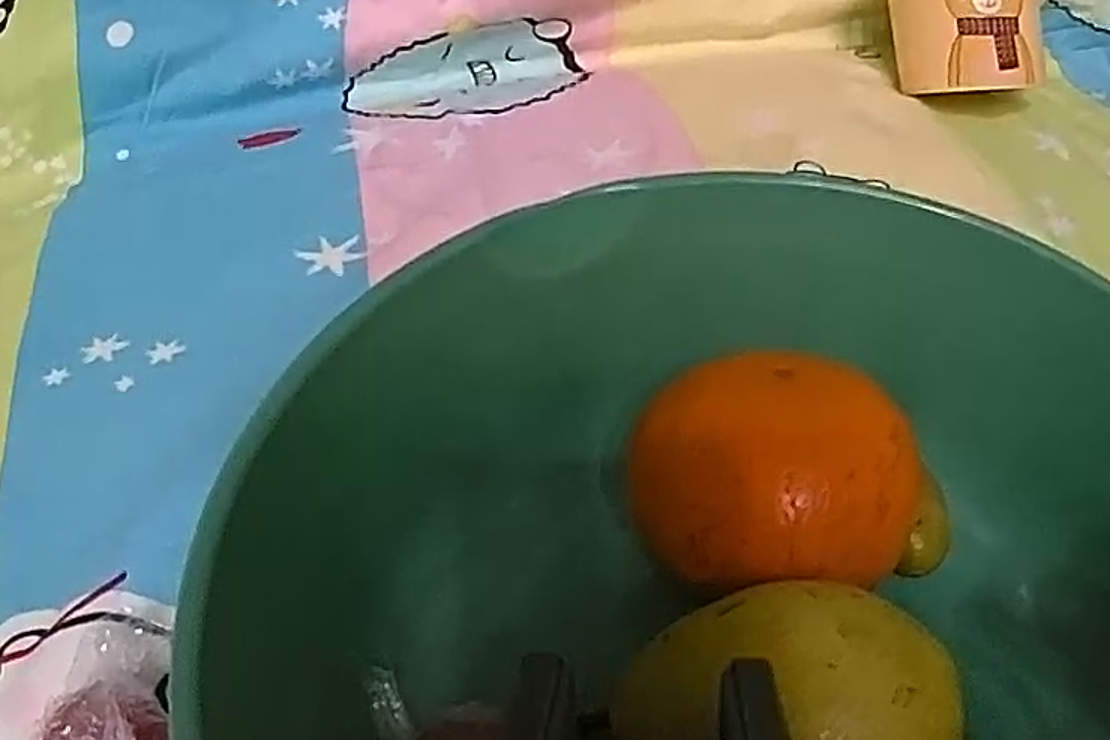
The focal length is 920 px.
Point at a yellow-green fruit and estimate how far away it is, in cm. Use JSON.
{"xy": [866, 682], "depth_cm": 14.5}
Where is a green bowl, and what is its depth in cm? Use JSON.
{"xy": [416, 506], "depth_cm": 18.4}
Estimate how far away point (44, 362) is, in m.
0.238
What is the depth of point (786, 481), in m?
0.180
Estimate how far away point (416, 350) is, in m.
0.170
